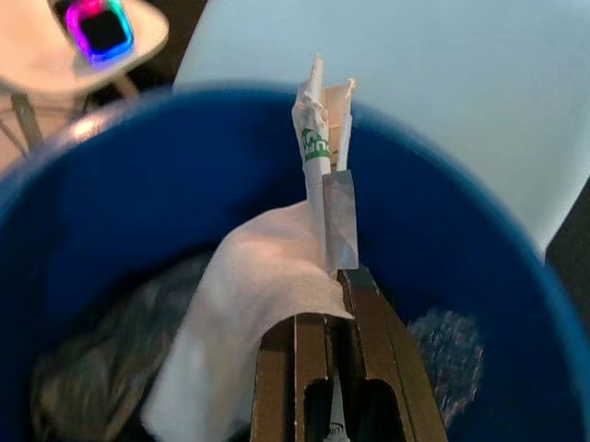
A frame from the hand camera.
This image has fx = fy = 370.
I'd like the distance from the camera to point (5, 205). approximately 15.4 centimeters
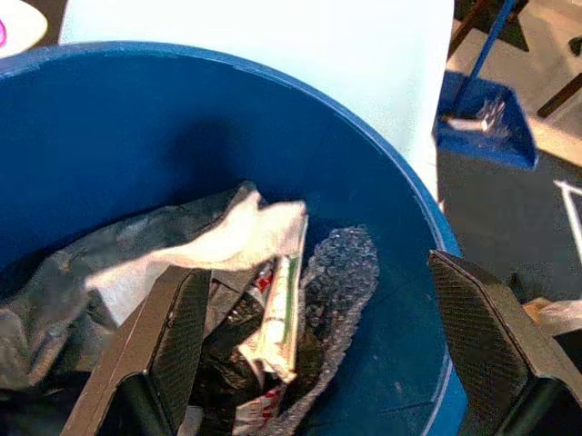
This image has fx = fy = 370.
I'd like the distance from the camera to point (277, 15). approximately 29.9 centimeters
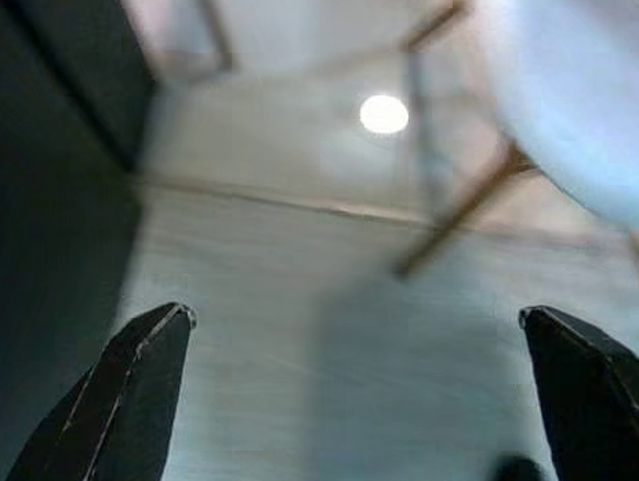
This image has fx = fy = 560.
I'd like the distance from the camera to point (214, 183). approximately 84.1 centimeters
